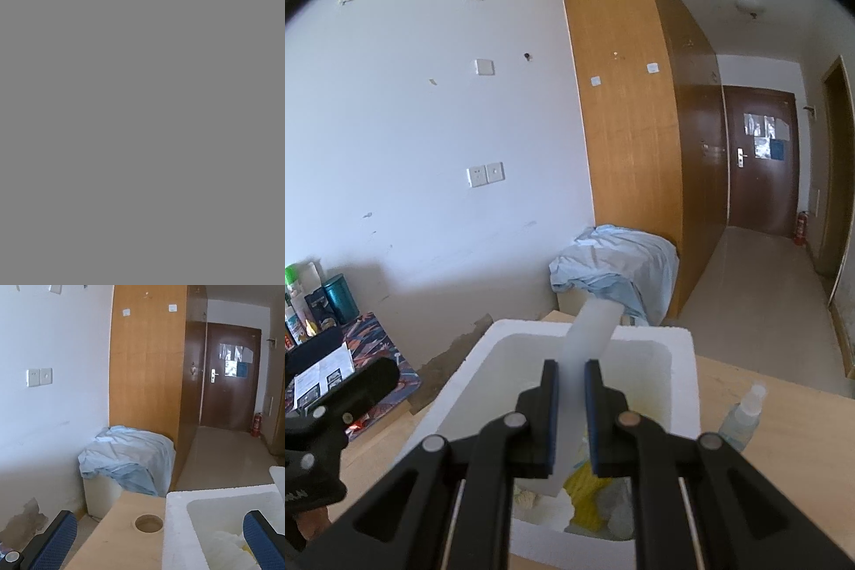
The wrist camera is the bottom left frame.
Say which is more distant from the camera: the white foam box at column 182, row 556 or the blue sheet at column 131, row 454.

the blue sheet

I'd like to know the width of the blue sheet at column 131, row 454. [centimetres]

About 66.0 centimetres, judging by the image.

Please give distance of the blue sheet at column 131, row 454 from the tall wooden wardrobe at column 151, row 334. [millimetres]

roughly 888 millimetres

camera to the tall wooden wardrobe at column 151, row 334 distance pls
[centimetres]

137.6 centimetres.

